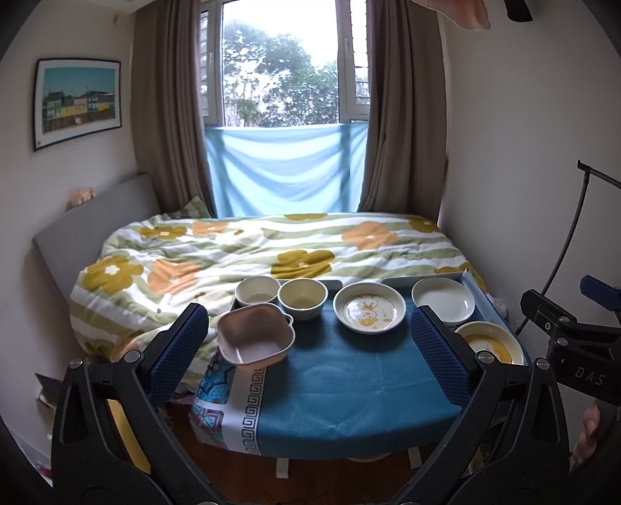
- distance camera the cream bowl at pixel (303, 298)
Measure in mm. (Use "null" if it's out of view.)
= 584
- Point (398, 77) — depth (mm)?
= 1205
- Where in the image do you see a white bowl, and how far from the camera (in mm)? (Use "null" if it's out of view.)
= (256, 291), 613 millimeters
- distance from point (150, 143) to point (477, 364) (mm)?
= 2138
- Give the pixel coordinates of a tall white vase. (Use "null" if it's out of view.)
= null
